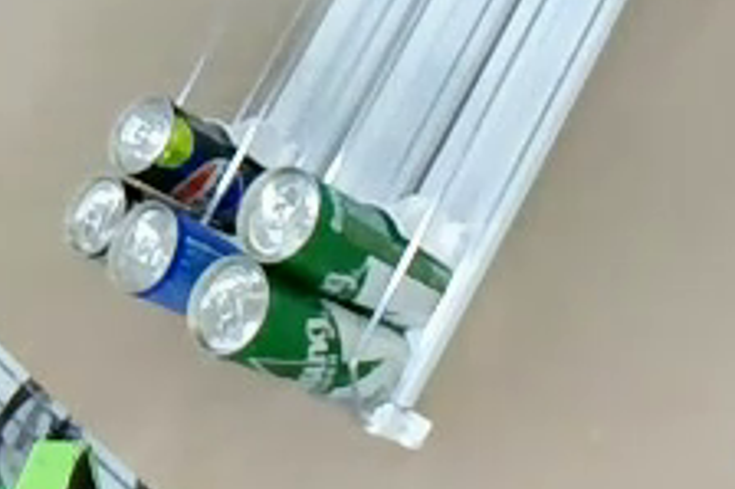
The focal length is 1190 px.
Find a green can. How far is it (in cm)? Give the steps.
Pixel: (260, 323)
Edge pixels: (275, 375), (315, 296)
Size in pixels = √((315 - 275)² + (375 - 296)²) = 89 px
True size ≈ 4.6 cm
Distance from the camera = focal length × true size / size in pixels = 1190 × 4.6 / 89 = 61.5 cm
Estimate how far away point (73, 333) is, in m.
0.841
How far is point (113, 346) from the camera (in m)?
0.811
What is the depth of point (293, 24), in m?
0.849
